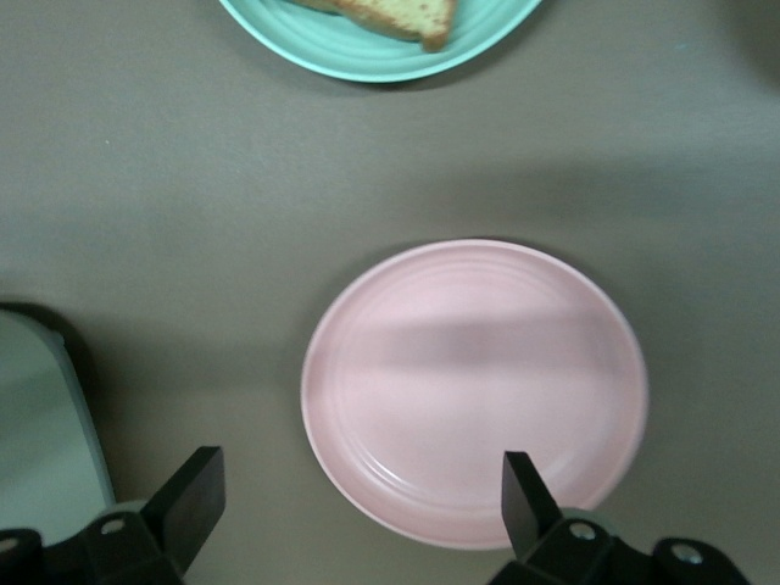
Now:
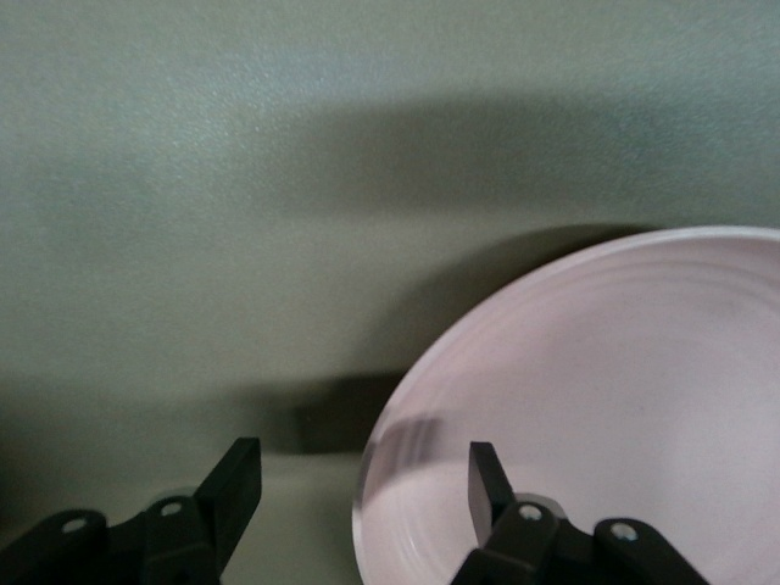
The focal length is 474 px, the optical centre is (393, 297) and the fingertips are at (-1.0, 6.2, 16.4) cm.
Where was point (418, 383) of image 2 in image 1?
[330, 329]
